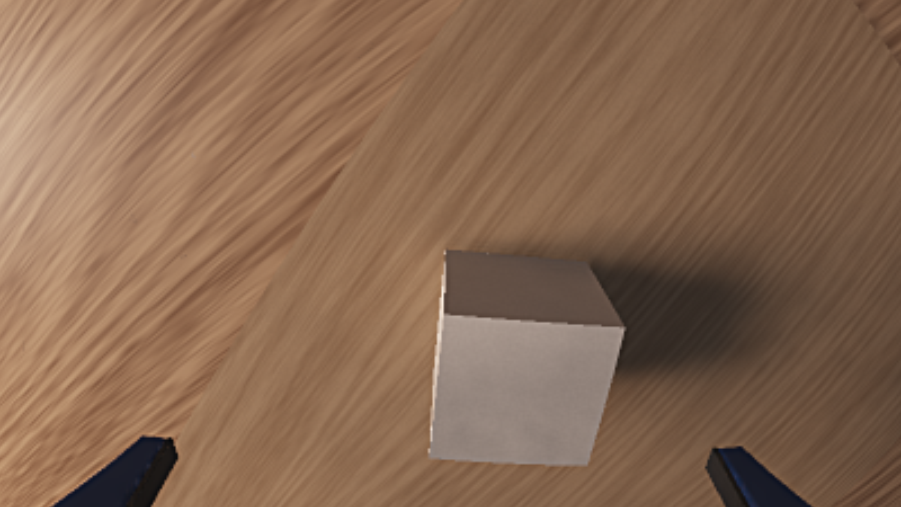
The block, left of the hand or right of it? Right
How deep is the block relative to the fingertips, in the gripper's pointing direction? 0.5 inches
Does point (501, 136) lie on the left-hand or right-hand side of the gripper? Right
